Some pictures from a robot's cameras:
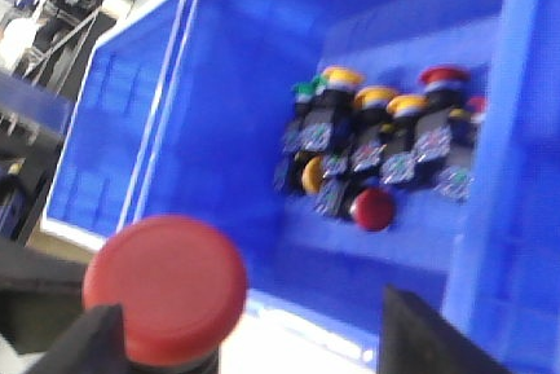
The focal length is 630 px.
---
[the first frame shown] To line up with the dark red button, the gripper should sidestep left.
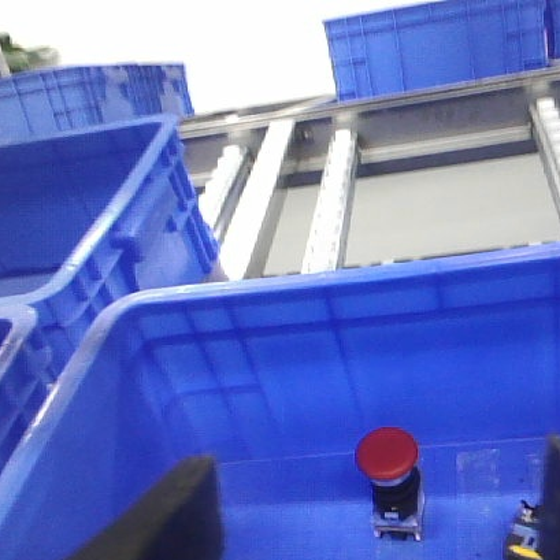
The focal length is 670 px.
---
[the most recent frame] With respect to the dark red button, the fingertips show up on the left side of the frame.
